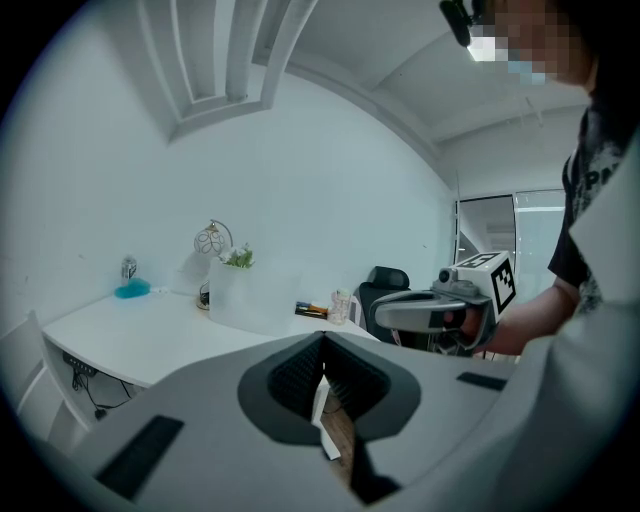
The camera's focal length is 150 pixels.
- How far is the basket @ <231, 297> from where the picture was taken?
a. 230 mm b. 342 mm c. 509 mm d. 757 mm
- c
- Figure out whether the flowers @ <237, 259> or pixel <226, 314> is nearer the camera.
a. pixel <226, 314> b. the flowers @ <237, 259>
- a
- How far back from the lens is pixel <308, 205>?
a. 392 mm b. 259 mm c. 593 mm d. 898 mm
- d
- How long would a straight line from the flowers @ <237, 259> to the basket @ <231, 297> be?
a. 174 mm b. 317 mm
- a
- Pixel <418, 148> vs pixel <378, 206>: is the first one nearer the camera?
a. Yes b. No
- b
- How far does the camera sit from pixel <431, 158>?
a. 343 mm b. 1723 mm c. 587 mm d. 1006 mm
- b
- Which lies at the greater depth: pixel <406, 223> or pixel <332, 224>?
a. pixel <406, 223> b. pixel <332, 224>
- a
